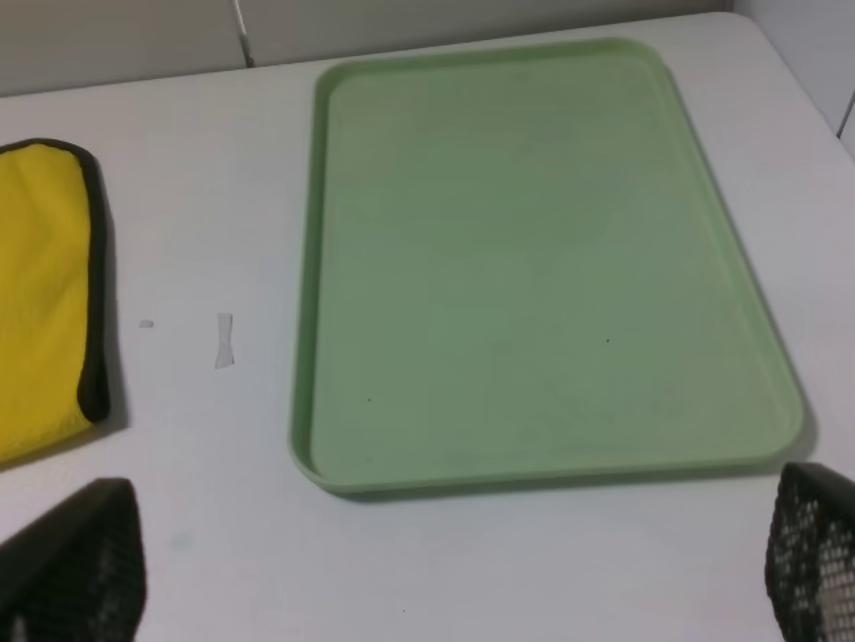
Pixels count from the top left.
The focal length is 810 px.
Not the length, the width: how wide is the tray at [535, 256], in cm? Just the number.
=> 27.5
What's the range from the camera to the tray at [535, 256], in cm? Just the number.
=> 52.3
